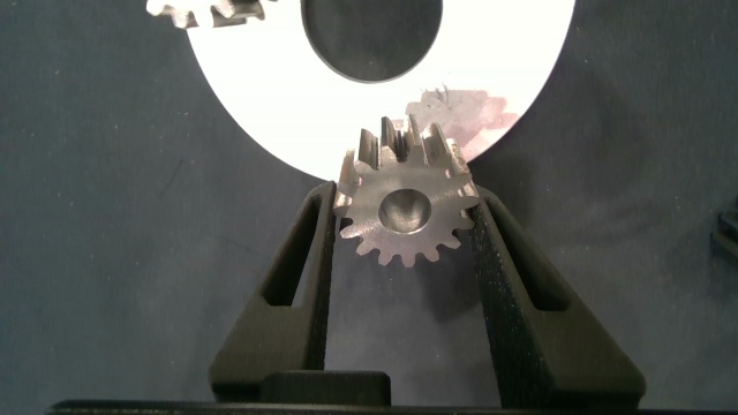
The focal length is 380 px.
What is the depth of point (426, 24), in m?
0.14
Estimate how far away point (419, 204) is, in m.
0.11
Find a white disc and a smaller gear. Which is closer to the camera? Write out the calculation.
White disc: at (265, 93), depth ≈ 14.6 cm
Smaller gear: at (406, 213), depth ≈ 11.8 cm
Depths: 11.8 < 14.6
Closer to the camera: smaller gear
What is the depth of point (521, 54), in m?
0.14
